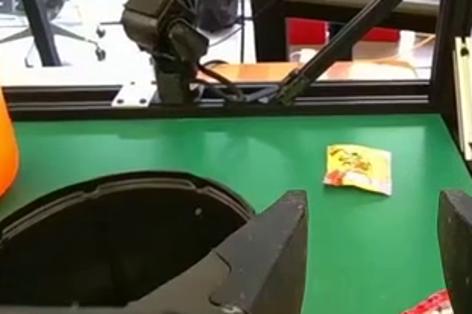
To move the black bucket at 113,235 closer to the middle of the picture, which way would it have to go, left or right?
right
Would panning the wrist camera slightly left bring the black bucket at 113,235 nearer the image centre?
yes
